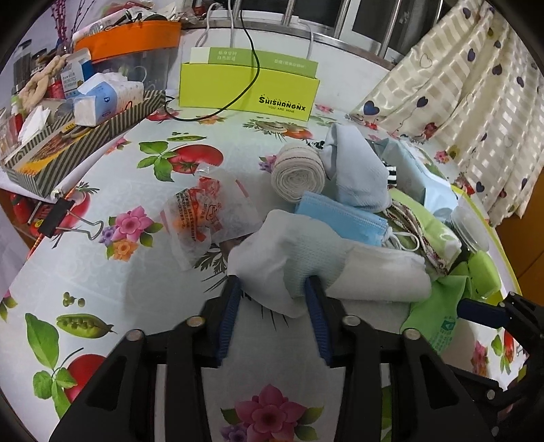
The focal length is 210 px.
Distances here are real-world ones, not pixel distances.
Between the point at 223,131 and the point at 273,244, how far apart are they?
0.24 meters

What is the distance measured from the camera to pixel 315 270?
0.359ft

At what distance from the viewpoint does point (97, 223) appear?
0.458ft

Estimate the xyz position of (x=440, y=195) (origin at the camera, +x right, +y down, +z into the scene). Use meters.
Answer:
(0.214, -0.041, 0.195)

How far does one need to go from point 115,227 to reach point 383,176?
234 mm

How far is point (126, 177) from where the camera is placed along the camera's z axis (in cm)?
18.3

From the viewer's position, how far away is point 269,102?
357 mm

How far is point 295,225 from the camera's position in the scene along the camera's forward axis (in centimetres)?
11.2

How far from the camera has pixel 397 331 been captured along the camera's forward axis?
0.13m

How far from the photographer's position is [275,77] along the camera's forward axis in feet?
1.03

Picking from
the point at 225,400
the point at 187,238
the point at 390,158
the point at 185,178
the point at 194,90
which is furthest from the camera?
the point at 194,90

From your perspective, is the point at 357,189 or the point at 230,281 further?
the point at 357,189

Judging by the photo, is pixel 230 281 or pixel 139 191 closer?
pixel 230 281

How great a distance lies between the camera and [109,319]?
0.319 feet

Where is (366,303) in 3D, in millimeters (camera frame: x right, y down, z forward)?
(75, 59, 143)

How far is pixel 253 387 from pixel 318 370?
41 millimetres

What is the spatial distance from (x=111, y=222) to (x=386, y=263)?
0.752 feet

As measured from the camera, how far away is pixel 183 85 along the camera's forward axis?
312 millimetres

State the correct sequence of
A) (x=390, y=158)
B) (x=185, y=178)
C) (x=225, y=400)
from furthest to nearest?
1. (x=390, y=158)
2. (x=185, y=178)
3. (x=225, y=400)

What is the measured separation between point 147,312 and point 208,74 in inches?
15.45

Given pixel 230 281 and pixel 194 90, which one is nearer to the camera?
pixel 230 281

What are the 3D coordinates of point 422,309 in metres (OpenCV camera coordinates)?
(0.135, 0.072, 0.138)

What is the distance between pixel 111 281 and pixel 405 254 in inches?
9.10
